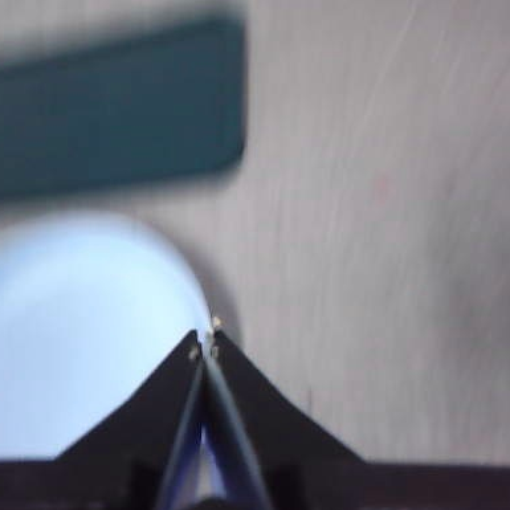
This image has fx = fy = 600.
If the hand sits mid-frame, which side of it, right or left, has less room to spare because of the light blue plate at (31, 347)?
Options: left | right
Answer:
left
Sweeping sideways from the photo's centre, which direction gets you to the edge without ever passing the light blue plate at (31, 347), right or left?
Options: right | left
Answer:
right
